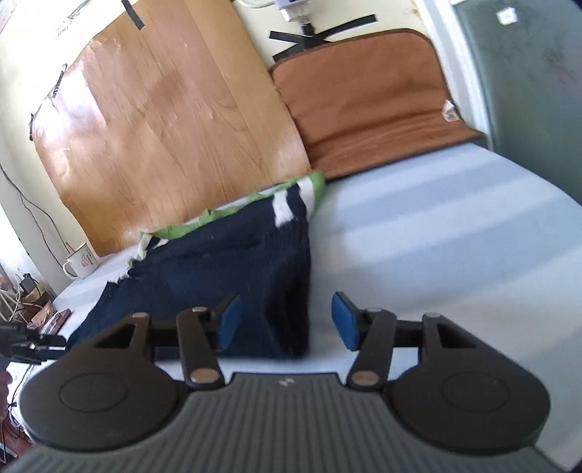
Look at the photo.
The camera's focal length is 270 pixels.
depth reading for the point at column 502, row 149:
32.4 centimeters
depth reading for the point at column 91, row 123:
51.2 centimeters
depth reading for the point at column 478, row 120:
37.1 centimeters
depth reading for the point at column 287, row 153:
49.3 centimeters
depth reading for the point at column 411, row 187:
29.0 centimeters
